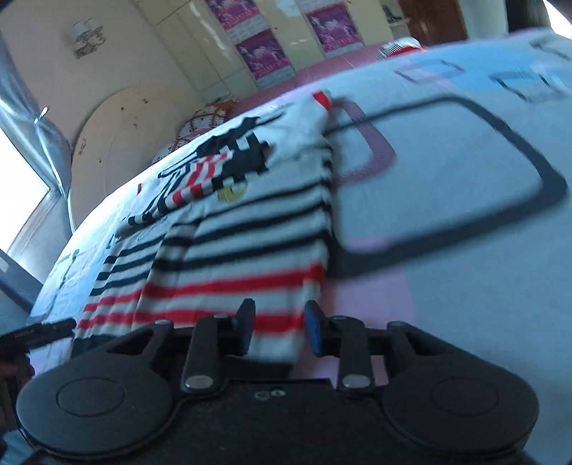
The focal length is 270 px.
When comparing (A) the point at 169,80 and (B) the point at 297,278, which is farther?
(A) the point at 169,80

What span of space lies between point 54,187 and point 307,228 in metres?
1.483

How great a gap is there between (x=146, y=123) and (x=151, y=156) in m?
0.276

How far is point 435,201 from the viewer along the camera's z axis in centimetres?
20.2

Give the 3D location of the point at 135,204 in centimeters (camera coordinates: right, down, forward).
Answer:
(-34.2, -9.6, 56.5)

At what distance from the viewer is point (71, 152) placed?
1.079 m

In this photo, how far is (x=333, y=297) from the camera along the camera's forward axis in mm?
195

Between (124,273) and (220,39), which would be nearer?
(124,273)

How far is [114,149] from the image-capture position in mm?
1352

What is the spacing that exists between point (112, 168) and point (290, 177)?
1.474m

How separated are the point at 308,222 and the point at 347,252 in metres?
0.052

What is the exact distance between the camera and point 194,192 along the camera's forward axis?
388 millimetres

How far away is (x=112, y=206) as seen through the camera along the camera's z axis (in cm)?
74.3

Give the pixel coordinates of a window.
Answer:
(18, 200)

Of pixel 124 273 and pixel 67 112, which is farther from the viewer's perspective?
pixel 67 112

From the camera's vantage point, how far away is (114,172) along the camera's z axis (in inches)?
52.39

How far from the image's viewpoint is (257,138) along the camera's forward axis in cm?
43.3

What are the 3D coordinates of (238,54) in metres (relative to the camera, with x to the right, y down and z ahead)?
(-0.406, -1.895, 2.147)
